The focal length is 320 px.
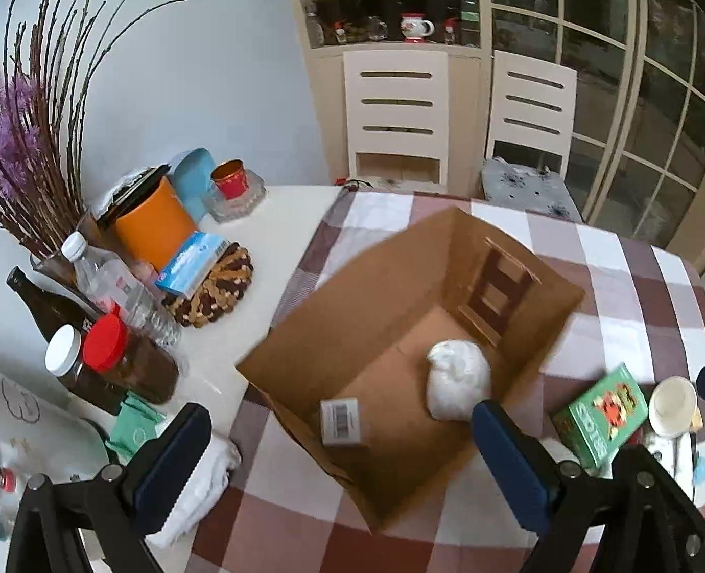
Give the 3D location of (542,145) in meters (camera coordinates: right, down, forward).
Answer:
(0.798, -0.610, 1.054)

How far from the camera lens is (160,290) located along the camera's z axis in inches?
17.77

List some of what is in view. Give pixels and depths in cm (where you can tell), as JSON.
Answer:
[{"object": "green pack", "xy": [600, 415], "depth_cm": 23.8}, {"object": "small carton", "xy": [341, 421], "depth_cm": 23.4}, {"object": "white cup", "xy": [673, 406]}, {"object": "box", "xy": [350, 298], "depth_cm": 25.7}]

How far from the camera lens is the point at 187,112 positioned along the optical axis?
55.7cm

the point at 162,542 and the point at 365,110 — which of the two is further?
the point at 365,110

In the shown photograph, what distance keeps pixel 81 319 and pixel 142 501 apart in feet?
1.561

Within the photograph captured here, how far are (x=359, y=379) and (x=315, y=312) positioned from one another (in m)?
0.141

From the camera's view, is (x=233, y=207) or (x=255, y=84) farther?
(x=255, y=84)

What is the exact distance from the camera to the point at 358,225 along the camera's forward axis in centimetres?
51.2

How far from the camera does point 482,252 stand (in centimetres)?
27.1

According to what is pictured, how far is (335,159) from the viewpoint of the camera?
128.1cm

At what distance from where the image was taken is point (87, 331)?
13.67 inches

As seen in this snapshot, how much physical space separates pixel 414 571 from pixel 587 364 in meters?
0.323

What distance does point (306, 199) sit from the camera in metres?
0.581

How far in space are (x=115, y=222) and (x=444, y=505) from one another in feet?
1.940

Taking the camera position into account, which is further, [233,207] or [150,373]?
[233,207]

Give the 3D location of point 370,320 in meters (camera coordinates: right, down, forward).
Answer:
(0.017, 0.031, 0.290)

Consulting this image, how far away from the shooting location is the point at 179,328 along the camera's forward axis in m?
0.419
